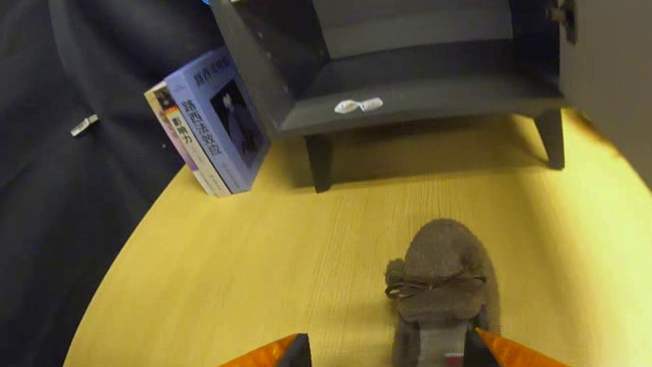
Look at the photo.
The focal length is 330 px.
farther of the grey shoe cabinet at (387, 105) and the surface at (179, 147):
surface at (179, 147)
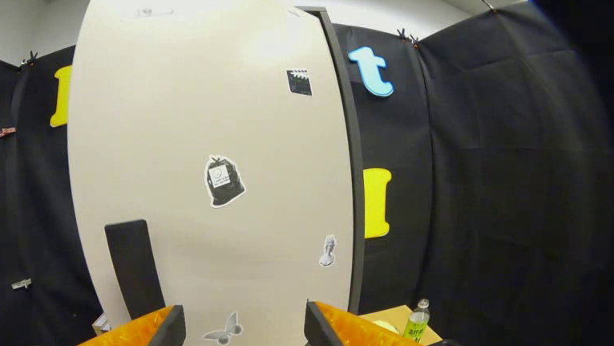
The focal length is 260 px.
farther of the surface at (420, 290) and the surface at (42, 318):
surface at (420, 290)
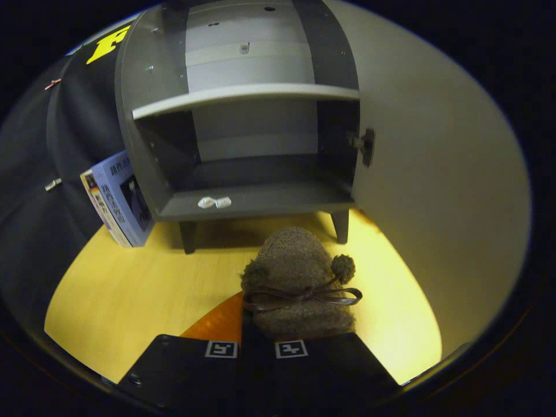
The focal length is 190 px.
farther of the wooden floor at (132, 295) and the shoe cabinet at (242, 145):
shoe cabinet
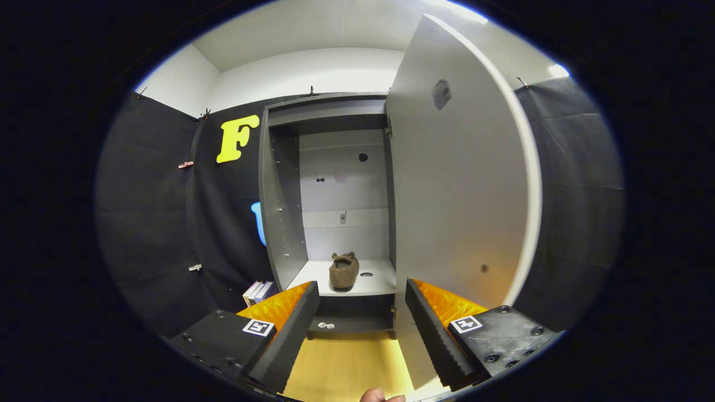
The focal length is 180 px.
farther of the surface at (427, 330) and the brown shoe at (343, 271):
brown shoe at (343, 271)
